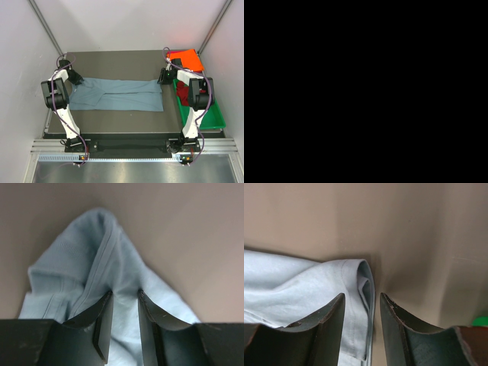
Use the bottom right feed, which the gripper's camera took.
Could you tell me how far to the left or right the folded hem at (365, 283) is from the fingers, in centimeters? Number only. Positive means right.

0.3

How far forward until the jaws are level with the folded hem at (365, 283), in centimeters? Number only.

1.0

